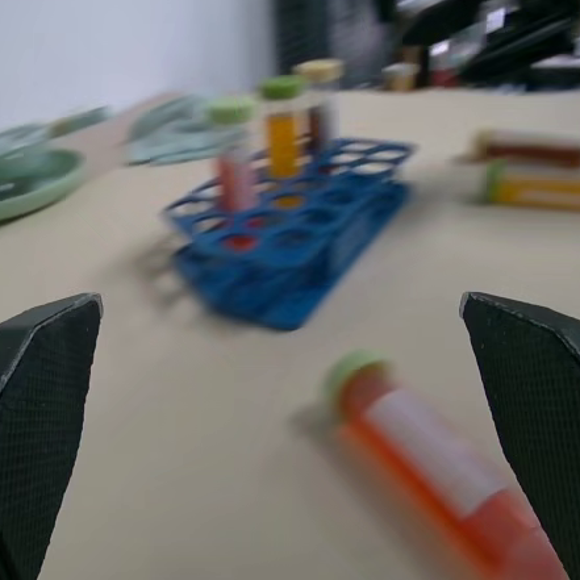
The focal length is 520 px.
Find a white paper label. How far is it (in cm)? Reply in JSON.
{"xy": [442, 458], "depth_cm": 19.0}
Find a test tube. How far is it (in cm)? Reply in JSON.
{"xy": [282, 90], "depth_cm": 38.1}
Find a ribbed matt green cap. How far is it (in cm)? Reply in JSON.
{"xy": [349, 366], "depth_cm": 23.5}
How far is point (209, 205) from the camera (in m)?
0.380
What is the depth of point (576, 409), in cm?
6.8
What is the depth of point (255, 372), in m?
0.282
